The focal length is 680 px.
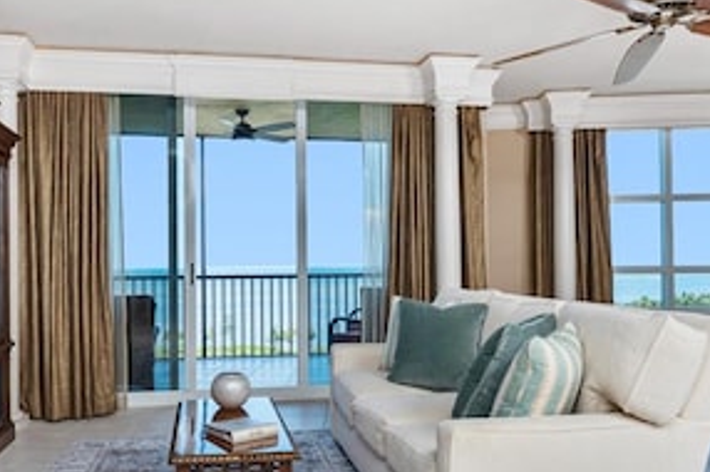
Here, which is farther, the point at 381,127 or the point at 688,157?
the point at 688,157

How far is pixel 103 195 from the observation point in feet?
15.0

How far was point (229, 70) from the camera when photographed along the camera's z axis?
15.7ft

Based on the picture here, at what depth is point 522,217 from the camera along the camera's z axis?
627cm

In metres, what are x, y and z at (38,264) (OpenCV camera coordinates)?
(-2.15, 0.19, 4.43)

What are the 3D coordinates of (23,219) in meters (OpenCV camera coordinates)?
(-2.26, -0.11, 4.43)

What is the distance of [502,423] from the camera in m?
2.07

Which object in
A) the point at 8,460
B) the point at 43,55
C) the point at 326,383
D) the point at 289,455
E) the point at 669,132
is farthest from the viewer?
the point at 669,132

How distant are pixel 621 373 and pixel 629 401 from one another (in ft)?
0.29

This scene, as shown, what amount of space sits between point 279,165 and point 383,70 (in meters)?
1.05

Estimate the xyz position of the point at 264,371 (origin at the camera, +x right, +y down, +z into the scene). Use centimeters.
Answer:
(-81, 118, 586)

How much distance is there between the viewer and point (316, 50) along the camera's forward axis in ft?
15.4

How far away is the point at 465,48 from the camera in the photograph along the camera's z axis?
475cm

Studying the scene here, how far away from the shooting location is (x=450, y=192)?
5.11m

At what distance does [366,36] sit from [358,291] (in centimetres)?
198

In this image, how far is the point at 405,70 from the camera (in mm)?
5126

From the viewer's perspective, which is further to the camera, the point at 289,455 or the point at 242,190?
the point at 242,190

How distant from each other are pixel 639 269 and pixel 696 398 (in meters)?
4.48

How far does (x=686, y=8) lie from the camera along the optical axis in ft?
10.6

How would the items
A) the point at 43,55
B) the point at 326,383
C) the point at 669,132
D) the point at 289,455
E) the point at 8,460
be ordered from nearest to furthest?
the point at 289,455, the point at 8,460, the point at 43,55, the point at 326,383, the point at 669,132

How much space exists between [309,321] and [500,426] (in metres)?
3.32

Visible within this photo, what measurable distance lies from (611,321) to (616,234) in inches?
168

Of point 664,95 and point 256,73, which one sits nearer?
point 256,73
